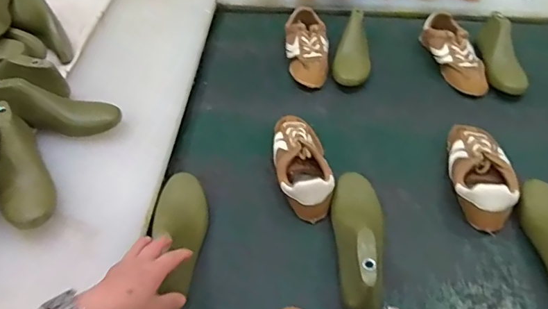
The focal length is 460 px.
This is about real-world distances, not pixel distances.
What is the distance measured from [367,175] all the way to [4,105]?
23.30 inches

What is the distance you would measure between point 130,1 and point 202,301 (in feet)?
2.665

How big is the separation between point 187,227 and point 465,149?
46.6 cm

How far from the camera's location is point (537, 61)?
39.63 inches

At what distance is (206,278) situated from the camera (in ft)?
2.081

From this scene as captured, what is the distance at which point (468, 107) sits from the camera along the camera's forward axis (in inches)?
35.93

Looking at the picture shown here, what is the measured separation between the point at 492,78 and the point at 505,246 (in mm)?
397

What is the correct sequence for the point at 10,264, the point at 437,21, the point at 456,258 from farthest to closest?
the point at 437,21 > the point at 456,258 > the point at 10,264

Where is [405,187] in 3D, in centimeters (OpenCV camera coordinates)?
(21.5, 5.5, 75.8)

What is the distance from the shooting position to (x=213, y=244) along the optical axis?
0.663 metres

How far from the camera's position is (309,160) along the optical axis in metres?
0.747

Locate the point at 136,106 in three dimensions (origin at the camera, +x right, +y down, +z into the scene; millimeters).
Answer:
(-248, -86, 816)

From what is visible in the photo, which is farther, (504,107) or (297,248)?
(504,107)

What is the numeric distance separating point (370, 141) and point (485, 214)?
236mm

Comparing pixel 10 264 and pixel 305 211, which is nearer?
pixel 10 264

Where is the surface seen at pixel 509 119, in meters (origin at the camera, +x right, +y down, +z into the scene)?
(0.447, -0.066, 0.888)

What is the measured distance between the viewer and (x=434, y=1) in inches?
43.89

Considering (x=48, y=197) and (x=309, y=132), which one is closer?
(x=48, y=197)

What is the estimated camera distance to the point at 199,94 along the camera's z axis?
2.989 feet

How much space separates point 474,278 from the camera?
0.645 metres

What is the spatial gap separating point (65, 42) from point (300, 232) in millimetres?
589

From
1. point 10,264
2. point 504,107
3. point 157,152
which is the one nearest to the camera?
point 10,264

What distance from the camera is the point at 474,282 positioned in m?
0.640
